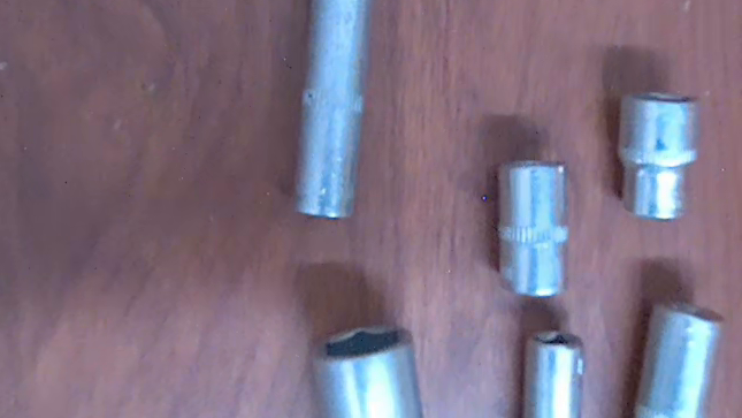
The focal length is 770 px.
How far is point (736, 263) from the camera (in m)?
0.176
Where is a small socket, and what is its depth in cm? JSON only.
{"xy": [657, 145], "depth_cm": 15.6}
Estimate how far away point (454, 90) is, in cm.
16.2
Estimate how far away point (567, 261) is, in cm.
16.9
